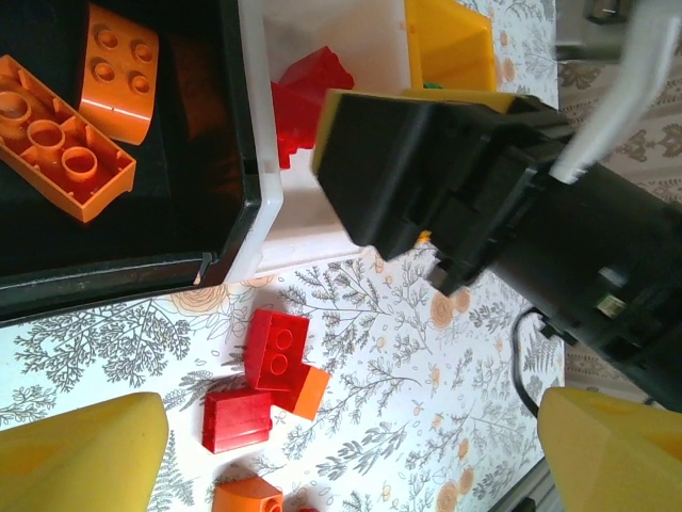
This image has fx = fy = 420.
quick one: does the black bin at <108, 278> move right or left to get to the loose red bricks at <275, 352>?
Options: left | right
right
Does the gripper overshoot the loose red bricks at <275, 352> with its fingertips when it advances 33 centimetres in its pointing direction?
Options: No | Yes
Yes
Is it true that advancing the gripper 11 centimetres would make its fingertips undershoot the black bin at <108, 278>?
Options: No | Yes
No
